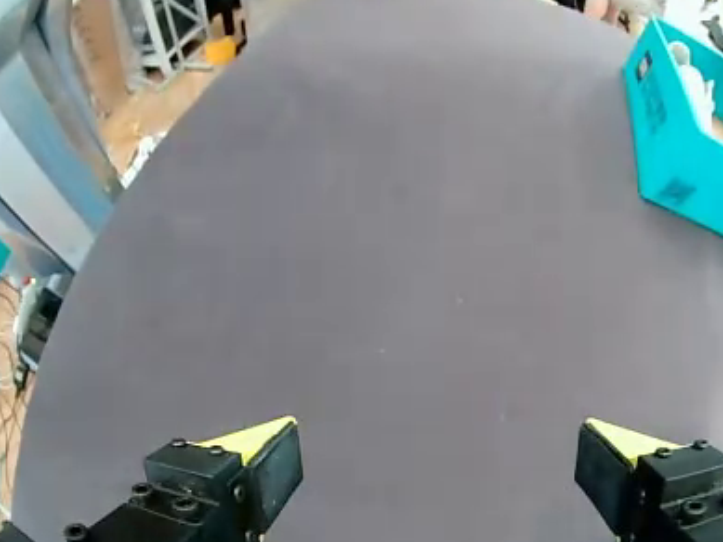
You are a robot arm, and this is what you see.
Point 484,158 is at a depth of 44.0 cm.
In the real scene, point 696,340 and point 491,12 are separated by 69.9 cm, point to point.
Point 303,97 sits 49.7 cm from the camera.
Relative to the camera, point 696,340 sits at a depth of 32.1 cm.
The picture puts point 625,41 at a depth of 62.4 cm.
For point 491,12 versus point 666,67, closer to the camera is point 666,67.
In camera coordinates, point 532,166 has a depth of 43.5 cm.
